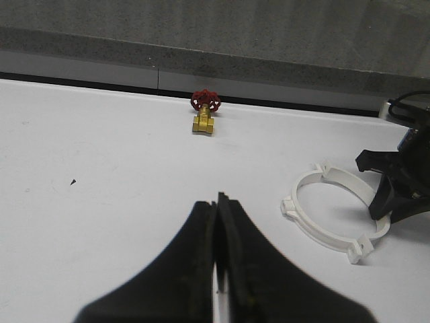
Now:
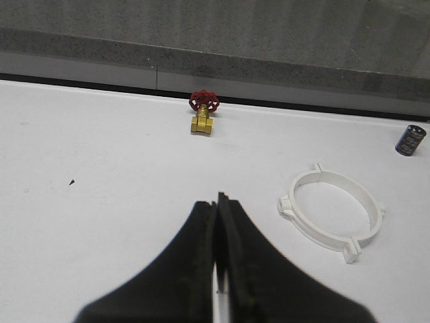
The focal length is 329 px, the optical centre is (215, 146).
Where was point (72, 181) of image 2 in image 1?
[74, 181]
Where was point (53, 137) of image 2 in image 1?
[54, 137]
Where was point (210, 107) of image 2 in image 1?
[212, 107]
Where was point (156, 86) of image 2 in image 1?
[157, 85]
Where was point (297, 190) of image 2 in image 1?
[300, 191]
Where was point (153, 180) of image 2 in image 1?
[155, 180]
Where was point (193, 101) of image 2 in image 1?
[195, 101]
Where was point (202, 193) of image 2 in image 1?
[203, 193]
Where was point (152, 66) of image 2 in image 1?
[153, 65]
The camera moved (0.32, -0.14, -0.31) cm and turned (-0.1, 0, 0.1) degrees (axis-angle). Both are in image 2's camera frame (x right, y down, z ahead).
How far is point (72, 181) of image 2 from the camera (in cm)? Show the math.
Match in image 1: (74, 181)
Lens distortion: small
Corrected for the turn = (74, 181) rotated by (0.1, 0, -0.1) degrees = (74, 181)
Shift in x = 74 - 72 = 2 px, too small to triangulate
Depth by eye ~ 42.8 cm
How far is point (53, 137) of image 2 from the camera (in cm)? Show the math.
Match in image 1: (54, 137)
Lens distortion: small
Corrected for the turn = (54, 137) rotated by (0.1, 0, -0.1) degrees = (54, 137)
Shift in x = 54 - 53 = 1 px, too small to triangulate
Depth by eye ~ 48.8 cm
